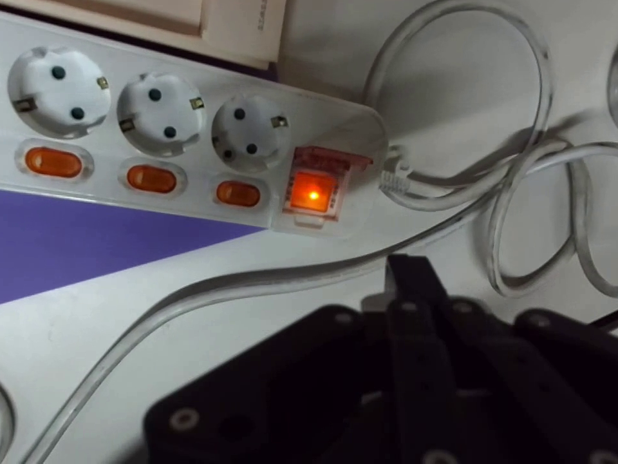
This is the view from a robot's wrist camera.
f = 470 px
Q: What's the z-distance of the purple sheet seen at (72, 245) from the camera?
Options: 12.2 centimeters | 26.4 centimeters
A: 26.4 centimeters
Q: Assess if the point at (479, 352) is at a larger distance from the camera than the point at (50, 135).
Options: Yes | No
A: No
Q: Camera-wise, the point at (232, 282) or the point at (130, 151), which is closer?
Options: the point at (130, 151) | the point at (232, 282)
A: the point at (130, 151)
